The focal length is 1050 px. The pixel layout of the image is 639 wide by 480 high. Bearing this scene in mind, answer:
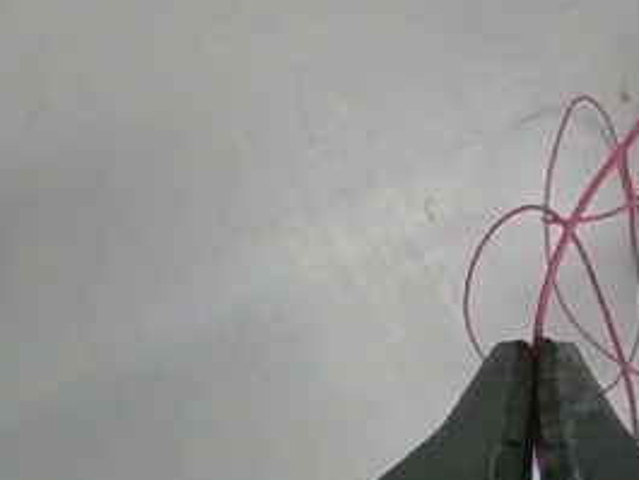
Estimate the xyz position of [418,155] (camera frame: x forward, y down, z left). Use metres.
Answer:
(0.339, -0.027, -0.032)

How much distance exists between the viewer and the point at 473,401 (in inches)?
4.57

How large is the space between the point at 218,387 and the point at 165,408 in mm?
16

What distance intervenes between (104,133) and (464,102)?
0.11 m

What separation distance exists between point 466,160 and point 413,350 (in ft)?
0.21

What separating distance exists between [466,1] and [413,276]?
92 millimetres

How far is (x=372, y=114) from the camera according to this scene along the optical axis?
1.109 ft

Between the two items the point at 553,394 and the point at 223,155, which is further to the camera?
the point at 223,155

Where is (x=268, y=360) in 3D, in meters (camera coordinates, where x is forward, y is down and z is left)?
(0.333, 0.038, 0.015)

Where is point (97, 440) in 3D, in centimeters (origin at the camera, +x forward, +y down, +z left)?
(32.8, 5.9, 6.4)

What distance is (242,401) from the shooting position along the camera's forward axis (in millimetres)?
331

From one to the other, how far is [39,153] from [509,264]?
146 mm

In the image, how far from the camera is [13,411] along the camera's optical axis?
32.7 cm

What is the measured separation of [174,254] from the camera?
33.2 centimetres

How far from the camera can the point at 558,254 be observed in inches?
13.43

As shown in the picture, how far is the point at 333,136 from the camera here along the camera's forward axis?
0.34 metres

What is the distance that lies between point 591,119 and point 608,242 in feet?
0.14

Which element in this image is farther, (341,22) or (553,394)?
(341,22)

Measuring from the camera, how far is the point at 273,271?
0.33 metres

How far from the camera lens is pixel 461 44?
34.1 centimetres
